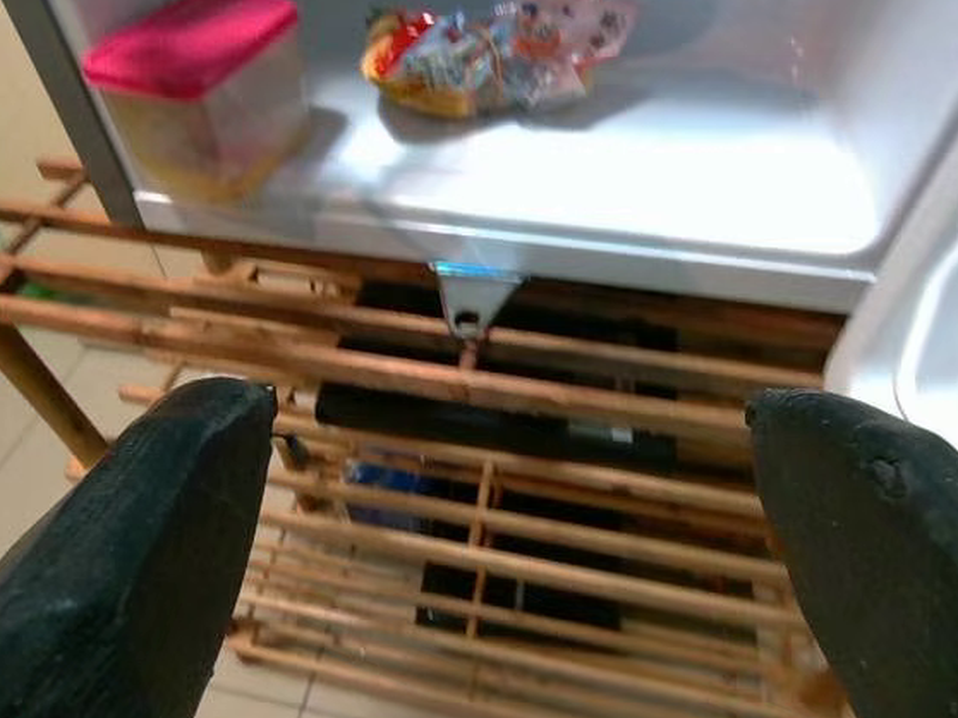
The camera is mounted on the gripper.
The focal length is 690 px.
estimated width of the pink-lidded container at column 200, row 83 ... 9.2 centimeters
